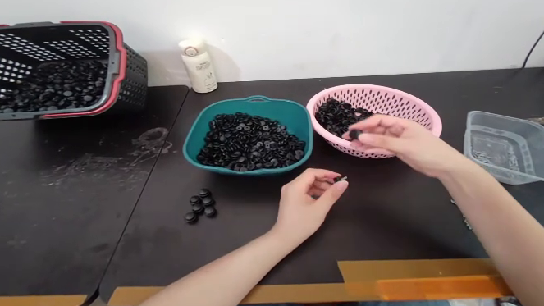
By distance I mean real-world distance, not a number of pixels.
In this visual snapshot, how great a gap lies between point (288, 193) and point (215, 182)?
0.17m

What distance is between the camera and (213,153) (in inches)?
19.17

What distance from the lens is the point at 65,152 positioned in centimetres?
55.9

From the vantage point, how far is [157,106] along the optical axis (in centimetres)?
63.6

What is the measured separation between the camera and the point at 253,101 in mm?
524

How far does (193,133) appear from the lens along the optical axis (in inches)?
18.64

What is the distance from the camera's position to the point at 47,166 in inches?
21.20

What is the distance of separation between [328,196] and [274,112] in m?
0.26

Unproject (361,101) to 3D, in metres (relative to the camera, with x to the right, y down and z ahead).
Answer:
(0.206, -0.154, 0.580)

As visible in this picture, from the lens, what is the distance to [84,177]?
1.682 feet

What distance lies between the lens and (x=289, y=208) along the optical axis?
1.255 ft

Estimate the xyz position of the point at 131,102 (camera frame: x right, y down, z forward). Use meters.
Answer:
(-0.310, -0.145, 0.546)

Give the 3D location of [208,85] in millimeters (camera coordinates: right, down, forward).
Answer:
(-170, -234, 654)

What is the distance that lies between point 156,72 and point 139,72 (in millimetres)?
96

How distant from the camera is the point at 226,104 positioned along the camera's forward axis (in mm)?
527
